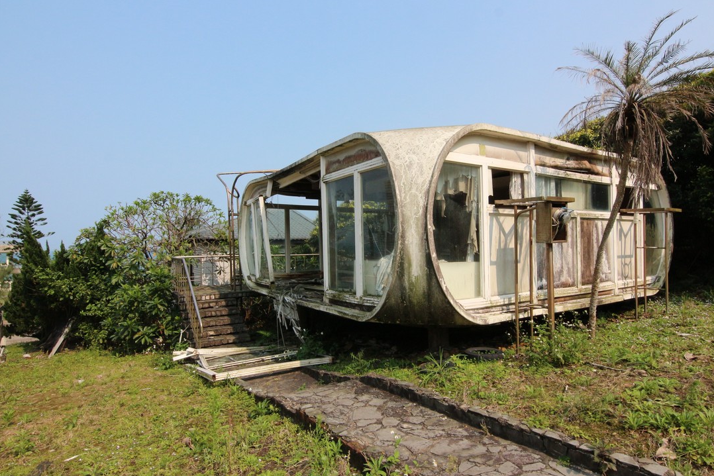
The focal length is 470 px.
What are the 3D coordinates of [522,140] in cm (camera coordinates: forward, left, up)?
(659, -234, 139)

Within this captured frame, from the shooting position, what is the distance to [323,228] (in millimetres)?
7592

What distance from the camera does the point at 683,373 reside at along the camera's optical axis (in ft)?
15.1

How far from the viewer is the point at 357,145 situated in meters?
6.53

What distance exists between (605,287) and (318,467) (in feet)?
20.2

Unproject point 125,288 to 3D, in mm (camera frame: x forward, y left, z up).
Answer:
(10858, 5337, -1177)

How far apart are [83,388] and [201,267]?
270 inches

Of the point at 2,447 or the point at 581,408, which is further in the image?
the point at 2,447

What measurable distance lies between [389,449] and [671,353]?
374 cm

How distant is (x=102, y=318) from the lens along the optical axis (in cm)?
1187

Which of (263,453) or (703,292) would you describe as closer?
(263,453)

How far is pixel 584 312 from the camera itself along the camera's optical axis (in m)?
8.20

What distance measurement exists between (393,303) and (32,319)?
11461 mm

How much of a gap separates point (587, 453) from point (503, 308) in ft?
9.70

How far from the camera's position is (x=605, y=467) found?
325 centimetres

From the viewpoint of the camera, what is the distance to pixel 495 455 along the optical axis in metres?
3.69

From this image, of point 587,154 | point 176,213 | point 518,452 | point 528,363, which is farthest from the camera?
point 176,213

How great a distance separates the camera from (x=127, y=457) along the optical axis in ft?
15.8

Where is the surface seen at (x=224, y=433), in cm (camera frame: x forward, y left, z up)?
(489, 138, -205)

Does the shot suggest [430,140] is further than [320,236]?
No

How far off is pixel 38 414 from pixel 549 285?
729cm

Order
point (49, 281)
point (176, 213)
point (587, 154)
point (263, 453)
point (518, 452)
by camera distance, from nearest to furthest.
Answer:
point (518, 452)
point (263, 453)
point (587, 154)
point (49, 281)
point (176, 213)

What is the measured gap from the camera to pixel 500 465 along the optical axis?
11.6ft
